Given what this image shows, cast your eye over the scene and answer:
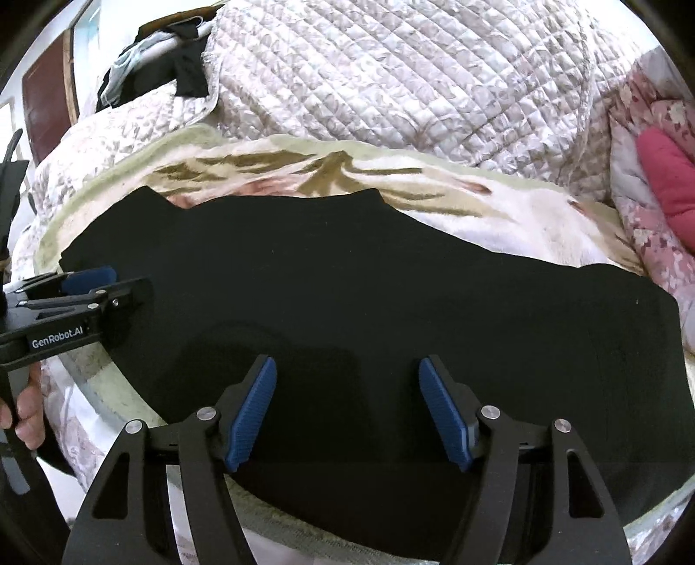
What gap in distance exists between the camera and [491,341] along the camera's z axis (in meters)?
0.12

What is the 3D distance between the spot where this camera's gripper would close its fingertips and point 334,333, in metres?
0.02

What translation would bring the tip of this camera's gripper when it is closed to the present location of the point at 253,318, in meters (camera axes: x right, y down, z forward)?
(-0.053, -0.021, 0.015)

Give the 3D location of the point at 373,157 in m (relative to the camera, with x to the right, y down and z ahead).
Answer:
(0.041, -0.198, 0.360)

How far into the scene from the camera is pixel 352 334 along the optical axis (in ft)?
0.45

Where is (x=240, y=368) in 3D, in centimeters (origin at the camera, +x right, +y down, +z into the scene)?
(-5.3, 3.9, 12.3)

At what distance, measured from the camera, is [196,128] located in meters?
0.42

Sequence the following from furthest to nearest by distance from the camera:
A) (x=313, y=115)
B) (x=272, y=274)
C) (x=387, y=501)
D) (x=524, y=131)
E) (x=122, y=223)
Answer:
(x=313, y=115) → (x=524, y=131) → (x=122, y=223) → (x=272, y=274) → (x=387, y=501)

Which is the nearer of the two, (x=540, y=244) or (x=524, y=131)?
(x=540, y=244)

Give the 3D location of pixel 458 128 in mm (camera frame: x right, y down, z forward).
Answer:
(186, -270, 356)

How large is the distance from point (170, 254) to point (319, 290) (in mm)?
137

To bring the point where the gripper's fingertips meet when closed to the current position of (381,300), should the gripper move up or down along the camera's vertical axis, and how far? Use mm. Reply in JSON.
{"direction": "up", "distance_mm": 32}

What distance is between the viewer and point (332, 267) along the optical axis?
17.0cm

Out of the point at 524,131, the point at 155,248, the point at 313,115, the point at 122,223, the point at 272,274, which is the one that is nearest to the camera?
the point at 272,274

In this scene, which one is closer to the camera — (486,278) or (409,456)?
(409,456)

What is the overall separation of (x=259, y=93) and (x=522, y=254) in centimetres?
54.6

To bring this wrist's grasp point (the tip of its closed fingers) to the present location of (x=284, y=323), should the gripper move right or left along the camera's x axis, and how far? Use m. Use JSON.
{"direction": "left", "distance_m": 0.034}

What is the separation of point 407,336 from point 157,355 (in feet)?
0.47

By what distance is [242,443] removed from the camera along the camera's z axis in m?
0.07

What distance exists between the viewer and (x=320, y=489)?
0.09 m

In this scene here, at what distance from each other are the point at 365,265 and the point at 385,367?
2.80 inches

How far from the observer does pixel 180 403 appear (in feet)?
0.35

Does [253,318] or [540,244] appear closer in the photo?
[253,318]

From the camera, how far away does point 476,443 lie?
0.06 metres

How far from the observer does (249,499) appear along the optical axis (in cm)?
8.2

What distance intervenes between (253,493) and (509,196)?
1.270 feet

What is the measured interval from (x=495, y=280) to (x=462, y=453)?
12.3cm
